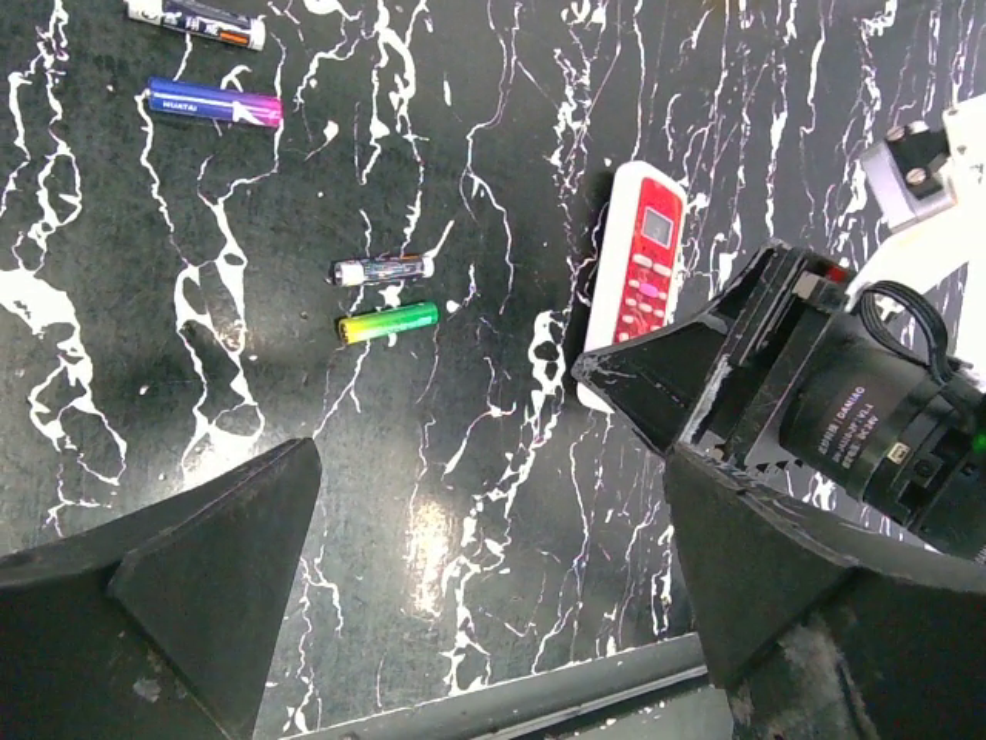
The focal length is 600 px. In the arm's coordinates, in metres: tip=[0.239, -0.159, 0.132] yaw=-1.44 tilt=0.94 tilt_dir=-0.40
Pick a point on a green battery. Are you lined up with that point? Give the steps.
Green battery: pixel (367, 327)
Spot straight below the gripper: (319, 397)
Offset right in the image ≈ 0.018 m
Offset up in the image ≈ 0.029 m
Image right, in the arm's axes = (cos(yaw), sin(yaw)) = (cos(-1.44), sin(-1.44)) = (0.130, -0.991)
Image up, in the arm's axes = (-sin(yaw), cos(yaw)) = (0.991, 0.130)
Move = offset right × image right + offset up × image up = 0.018 × (0.130, -0.991) + 0.029 × (0.991, 0.130) = (0.031, -0.014) m
New position = tip + move = (0.239, -0.159) + (0.031, -0.014) = (0.270, -0.173) m
Length of the move = √(0.031² + (-0.014)²) = 0.034 m
Lined up (within 0.02 m)? 0.034 ≥ 0.02, so no
